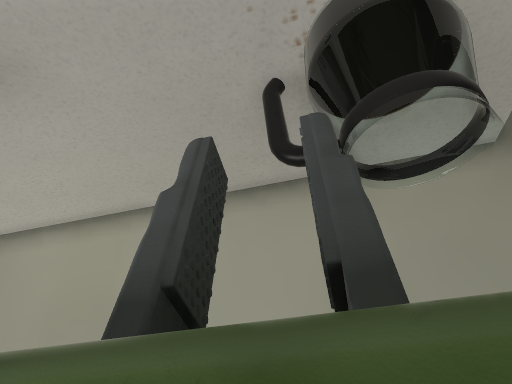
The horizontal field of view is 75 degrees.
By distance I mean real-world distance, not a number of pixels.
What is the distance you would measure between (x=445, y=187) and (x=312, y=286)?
0.704 ft

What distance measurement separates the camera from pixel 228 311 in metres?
0.417

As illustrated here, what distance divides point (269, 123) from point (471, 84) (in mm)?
141

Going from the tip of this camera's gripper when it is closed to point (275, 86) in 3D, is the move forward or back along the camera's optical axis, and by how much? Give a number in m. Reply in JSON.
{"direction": "forward", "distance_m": 0.155}

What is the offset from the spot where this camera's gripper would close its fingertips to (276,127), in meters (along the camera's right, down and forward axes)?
(0.014, -0.027, 0.126)

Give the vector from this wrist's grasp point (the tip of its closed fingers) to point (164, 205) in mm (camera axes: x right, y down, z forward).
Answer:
(-30, 29, -45)

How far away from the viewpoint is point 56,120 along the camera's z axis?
36.9 centimetres

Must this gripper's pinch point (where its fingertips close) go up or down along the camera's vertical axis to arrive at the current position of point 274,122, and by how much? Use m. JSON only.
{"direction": "up", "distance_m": 0.032}

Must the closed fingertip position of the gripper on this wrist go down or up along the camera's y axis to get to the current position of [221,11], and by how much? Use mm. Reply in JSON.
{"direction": "up", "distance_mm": 126}

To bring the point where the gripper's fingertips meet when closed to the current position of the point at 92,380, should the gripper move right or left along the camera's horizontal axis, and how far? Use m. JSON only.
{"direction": "left", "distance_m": 0.026}

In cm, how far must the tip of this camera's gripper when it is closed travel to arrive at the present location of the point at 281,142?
11.9

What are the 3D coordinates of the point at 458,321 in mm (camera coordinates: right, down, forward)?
(25, 16, 42)

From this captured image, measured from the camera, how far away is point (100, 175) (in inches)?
17.99

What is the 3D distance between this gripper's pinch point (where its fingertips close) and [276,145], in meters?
0.119

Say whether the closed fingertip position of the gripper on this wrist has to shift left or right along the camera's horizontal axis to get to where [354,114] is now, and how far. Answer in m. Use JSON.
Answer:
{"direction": "right", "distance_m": 0.065}

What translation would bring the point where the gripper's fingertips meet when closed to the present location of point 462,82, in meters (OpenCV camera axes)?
(0.124, -0.042, 0.061)

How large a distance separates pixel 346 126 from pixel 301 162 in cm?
4.2

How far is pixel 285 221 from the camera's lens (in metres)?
0.463

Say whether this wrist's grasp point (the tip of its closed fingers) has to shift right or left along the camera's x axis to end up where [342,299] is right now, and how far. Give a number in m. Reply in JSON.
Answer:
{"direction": "right", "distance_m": 0.018}

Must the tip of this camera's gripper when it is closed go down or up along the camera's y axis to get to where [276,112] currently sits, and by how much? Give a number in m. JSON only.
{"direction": "up", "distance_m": 0.042}
